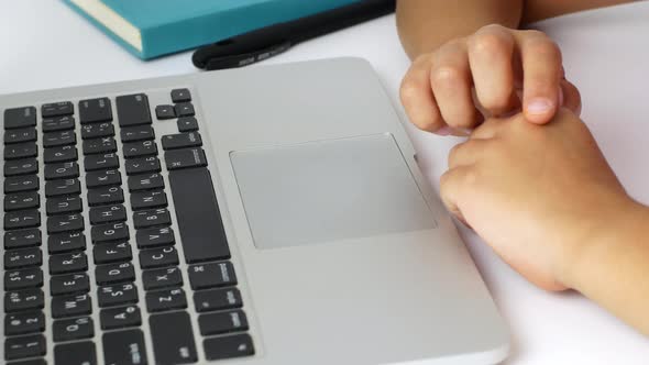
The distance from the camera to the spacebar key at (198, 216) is sixty-seven centimetres.
